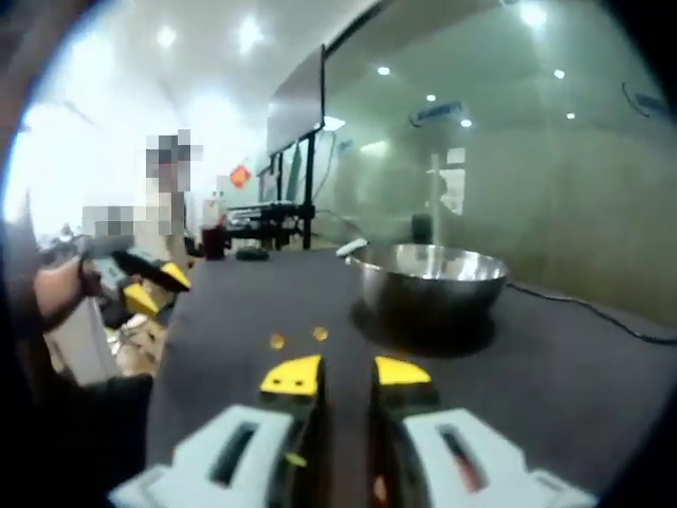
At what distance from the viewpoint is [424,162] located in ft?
2.392

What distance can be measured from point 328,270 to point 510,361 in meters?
0.446

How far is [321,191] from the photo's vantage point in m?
1.448

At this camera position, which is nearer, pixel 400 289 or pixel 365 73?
pixel 400 289

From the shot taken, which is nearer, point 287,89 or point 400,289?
point 400,289

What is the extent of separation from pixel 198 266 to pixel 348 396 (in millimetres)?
545

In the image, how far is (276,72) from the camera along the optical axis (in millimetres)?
2130

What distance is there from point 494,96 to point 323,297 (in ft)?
2.407

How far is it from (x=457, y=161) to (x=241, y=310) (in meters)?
0.713

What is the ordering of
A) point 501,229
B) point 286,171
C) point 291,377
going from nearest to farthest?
point 291,377, point 501,229, point 286,171

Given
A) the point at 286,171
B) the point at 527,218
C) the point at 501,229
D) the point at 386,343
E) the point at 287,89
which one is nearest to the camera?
the point at 386,343

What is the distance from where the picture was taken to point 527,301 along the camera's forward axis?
1.083 feet

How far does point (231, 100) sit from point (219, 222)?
3.050 meters

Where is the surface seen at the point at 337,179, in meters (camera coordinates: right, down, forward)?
(-0.057, -0.455, 1.260)

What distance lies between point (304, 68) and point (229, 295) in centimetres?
88.1

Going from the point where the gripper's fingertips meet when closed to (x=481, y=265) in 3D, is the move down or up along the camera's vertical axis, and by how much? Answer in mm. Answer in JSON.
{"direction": "up", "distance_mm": 43}

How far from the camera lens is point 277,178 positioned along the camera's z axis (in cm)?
140.3

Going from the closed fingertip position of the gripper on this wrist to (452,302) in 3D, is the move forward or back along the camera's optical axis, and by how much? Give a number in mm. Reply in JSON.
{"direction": "forward", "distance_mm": 51}

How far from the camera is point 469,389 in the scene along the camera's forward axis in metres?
0.148

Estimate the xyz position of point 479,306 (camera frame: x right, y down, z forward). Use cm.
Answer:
(12.8, 4.8, 18.4)

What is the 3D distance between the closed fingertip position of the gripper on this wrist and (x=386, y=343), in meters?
0.119

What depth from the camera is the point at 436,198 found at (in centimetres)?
71.3

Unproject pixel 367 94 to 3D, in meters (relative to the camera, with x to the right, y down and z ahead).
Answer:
(0.104, -0.844, 0.935)

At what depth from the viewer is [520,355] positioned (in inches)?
7.10

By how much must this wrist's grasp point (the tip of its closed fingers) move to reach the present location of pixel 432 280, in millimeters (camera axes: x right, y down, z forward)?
(59, -35, 47)

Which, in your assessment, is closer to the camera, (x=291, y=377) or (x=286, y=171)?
(x=291, y=377)

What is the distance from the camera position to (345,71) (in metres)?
1.077
